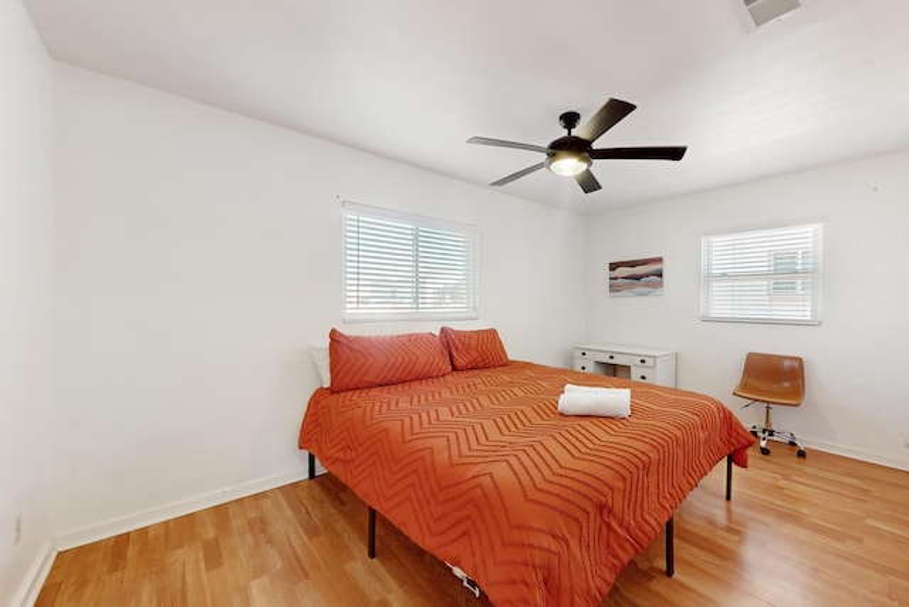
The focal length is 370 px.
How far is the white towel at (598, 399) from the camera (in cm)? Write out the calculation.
Opposite edges: (558, 399), (631, 403)
Real size ~ 36.6 cm
Apparent size = sqrt((631 - 558)**2 + (403 - 399)**2) = 73 px
Distance from the camera = focal length * real size / apparent size = 370 * 36.6 / 73 = 185.5 cm
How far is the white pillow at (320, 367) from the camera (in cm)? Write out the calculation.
Opposite edges: (318, 344), (321, 386)
Real size ~ 29.5 cm
Apparent size = sqrt((321 - 318)**2 + (386 - 344)**2) = 42 px
Distance from the camera = focal length * real size / apparent size = 370 * 29.5 / 42 = 259.9 cm
